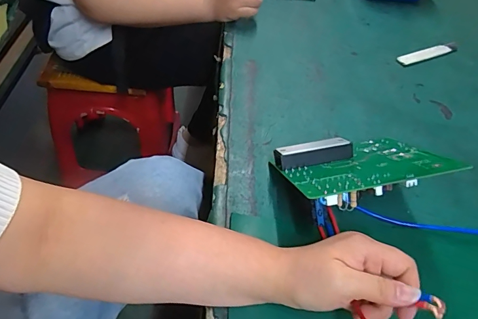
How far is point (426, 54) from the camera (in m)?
0.65
